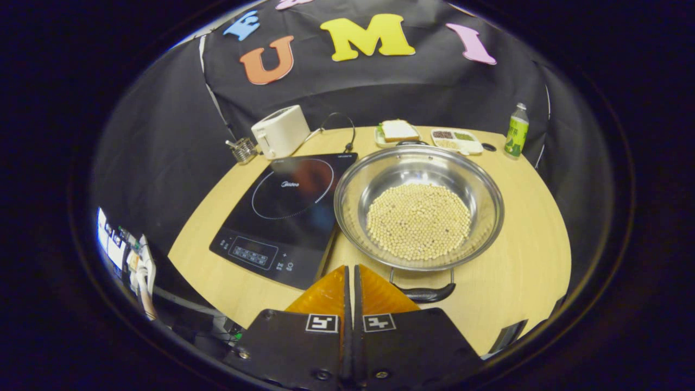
> Tell me how much more distant the spot at pixel (420, 89) is than the spot at pixel (442, 165).
A) 22.5 cm
B) 35.0 cm
A
> is the spot at pixel (315, 326) nearer to camera compared to the spot at pixel (256, 175)
A) No
B) Yes
B
> How far from the camera would you say the spot at pixel (338, 89) is?
A) 62.6 cm
B) 30.9 cm
C) 127.0 cm
A
